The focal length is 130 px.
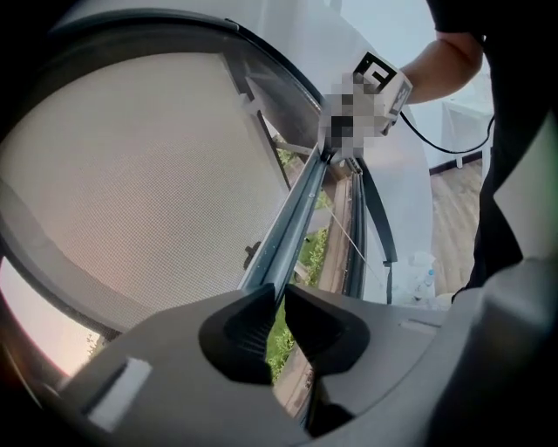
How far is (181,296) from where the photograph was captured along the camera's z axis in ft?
0.910

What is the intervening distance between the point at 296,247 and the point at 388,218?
78.1 cm

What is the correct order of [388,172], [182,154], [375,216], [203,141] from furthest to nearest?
[375,216] > [388,172] > [203,141] > [182,154]

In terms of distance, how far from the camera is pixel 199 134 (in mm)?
305

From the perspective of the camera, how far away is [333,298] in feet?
0.232

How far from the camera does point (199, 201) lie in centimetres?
32.9

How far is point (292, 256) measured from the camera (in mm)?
125

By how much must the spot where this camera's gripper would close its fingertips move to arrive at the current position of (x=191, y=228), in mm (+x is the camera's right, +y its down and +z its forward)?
(-238, -37, 203)

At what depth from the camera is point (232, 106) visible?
38.0cm

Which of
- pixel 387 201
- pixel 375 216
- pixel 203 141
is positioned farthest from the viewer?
pixel 375 216

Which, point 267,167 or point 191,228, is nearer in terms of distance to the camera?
point 191,228

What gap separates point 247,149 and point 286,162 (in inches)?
9.18

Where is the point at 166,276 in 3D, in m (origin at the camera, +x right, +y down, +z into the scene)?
(-0.273, 0.133, 0.253)

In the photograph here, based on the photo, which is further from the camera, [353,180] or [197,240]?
[353,180]

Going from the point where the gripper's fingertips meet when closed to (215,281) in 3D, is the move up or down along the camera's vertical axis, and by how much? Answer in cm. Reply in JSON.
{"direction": "down", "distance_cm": 13.3}

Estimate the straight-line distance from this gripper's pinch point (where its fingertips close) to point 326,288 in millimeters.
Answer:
230

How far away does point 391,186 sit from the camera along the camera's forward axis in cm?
49.6

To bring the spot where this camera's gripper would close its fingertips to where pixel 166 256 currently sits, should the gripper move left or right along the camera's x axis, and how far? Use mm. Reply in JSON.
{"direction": "left", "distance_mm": 276}

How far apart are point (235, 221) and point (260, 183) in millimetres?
197

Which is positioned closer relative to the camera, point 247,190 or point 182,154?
point 182,154

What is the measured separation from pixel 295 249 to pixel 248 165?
44.8 cm

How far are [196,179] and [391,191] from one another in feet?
2.610

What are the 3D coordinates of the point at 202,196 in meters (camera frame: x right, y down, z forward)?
(-0.212, -0.071, 0.338)

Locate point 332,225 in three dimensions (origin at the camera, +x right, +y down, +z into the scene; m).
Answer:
(0.185, 0.012, 0.428)

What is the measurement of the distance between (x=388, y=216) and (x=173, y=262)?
95.2 centimetres

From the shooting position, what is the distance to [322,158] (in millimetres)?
225

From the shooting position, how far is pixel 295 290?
0.090 m
